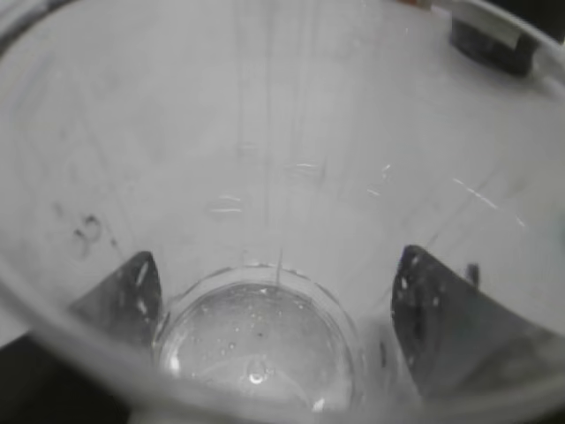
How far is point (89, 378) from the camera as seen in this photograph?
7.9 cm

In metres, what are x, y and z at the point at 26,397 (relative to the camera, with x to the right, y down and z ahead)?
(-0.035, 0.027, 0.059)

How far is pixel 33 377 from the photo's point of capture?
0.064 m

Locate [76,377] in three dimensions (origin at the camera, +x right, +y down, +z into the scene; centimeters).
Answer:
(-3.5, 3.0, 7.3)

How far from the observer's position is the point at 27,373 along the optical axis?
0.066 m

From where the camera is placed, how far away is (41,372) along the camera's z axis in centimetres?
6.6

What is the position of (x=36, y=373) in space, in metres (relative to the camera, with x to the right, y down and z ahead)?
(-0.037, 0.027, 0.066)

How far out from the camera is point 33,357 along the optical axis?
7.1cm

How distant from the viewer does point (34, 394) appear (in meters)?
0.060

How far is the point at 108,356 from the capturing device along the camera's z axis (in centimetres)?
8.8

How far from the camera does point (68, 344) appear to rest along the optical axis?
0.077 meters

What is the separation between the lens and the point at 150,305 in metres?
0.113
